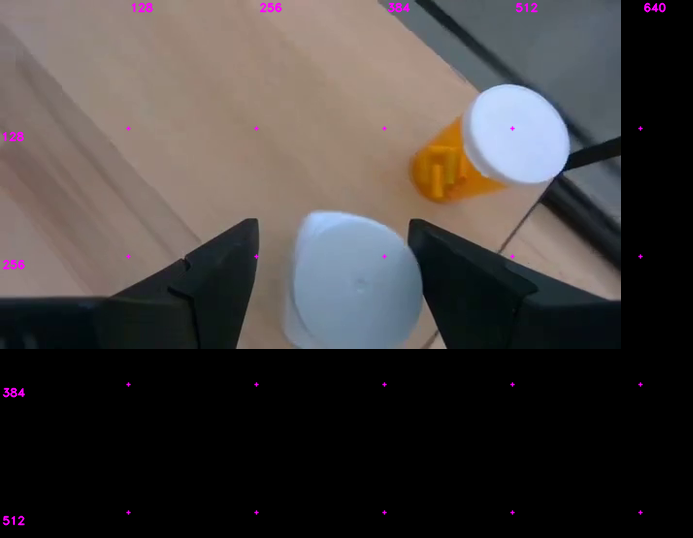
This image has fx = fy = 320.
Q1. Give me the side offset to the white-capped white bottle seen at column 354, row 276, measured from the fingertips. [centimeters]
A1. Right by 0.3 centimetres.

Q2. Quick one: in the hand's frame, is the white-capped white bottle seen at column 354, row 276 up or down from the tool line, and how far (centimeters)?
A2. Down by 0.3 centimetres.

